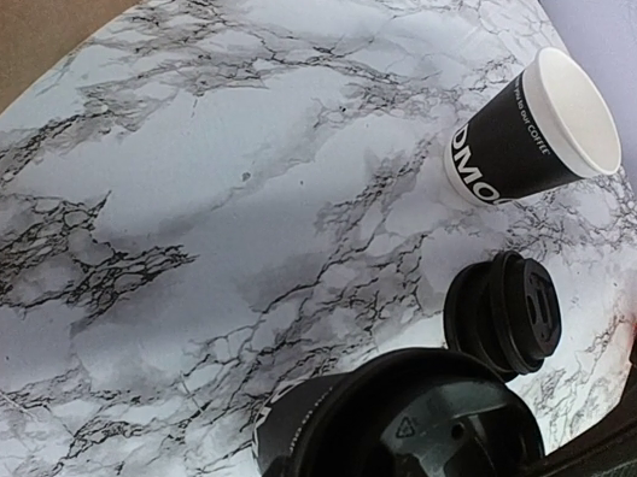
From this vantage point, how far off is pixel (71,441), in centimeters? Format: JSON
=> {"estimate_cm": 15.4}
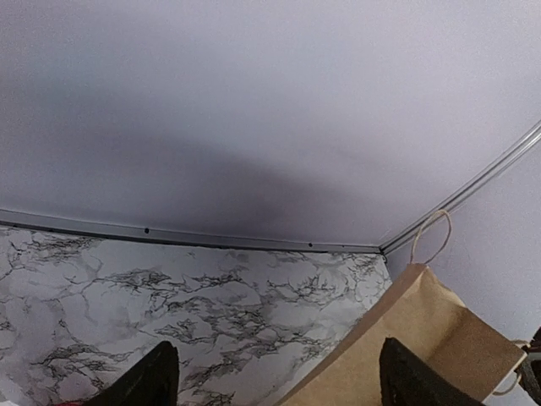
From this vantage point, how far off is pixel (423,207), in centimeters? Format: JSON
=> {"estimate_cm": 76.4}
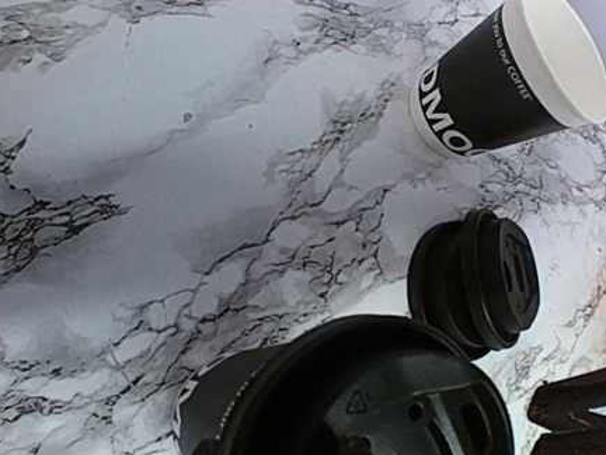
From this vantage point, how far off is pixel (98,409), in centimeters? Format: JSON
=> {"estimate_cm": 17.8}
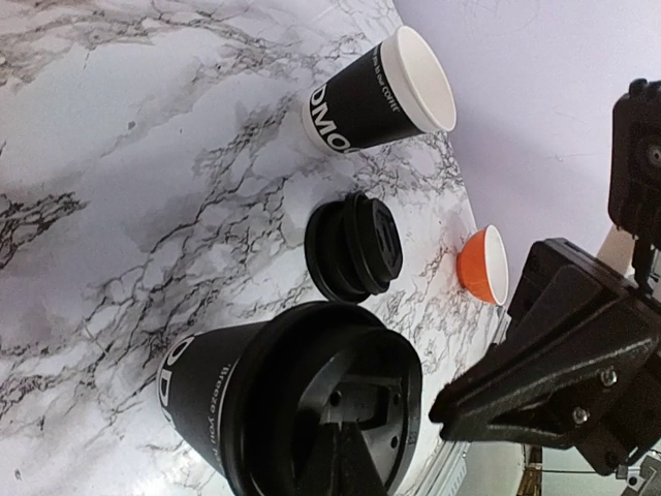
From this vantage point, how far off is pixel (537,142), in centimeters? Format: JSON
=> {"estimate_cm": 53.1}
